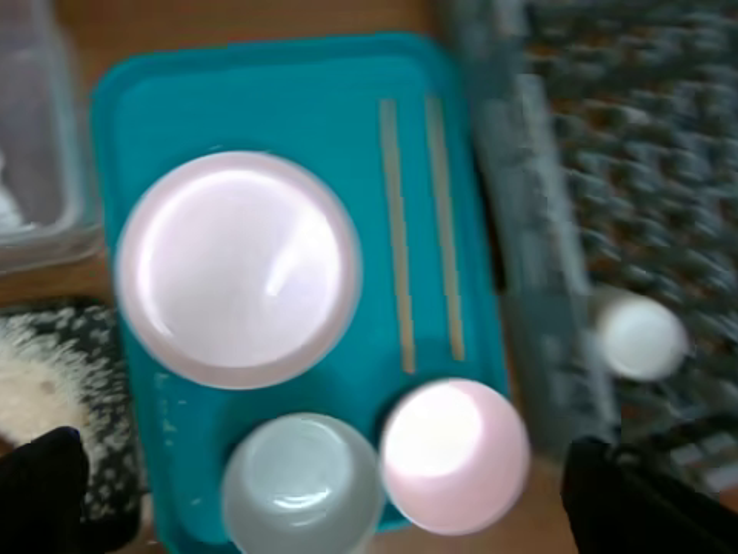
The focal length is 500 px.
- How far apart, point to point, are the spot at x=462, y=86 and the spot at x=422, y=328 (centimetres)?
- 21.1 centimetres
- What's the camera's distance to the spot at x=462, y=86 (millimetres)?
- 436 millimetres
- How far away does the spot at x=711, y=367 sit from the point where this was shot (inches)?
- 19.5 inches
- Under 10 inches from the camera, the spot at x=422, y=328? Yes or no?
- no
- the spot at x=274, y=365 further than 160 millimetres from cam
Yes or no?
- yes
